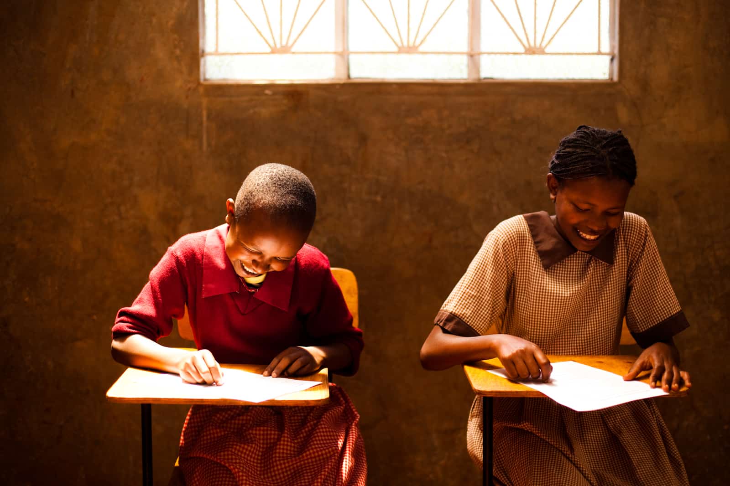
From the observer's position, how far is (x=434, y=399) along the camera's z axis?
10.1 feet

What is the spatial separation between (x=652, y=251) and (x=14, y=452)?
2.96 metres

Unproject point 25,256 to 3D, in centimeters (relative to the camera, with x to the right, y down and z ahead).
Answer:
(-158, 6, 303)

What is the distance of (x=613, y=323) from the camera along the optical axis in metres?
2.11

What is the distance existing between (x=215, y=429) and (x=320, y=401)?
361 mm

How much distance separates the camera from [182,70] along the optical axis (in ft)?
9.71

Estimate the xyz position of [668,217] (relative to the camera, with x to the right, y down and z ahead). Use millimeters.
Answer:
(1408, -119, 3016)

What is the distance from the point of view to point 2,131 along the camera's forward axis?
2996mm

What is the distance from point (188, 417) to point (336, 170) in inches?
56.6

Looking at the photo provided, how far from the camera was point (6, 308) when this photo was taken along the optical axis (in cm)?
304

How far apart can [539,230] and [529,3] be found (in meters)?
1.47

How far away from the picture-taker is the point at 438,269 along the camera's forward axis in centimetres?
304

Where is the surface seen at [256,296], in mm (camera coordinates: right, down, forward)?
(-329, 161, 1966)

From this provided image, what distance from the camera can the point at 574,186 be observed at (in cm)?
194

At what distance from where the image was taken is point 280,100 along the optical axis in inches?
116

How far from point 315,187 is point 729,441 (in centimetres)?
231

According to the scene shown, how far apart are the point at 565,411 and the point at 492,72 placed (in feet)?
5.78

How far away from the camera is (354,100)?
2961mm
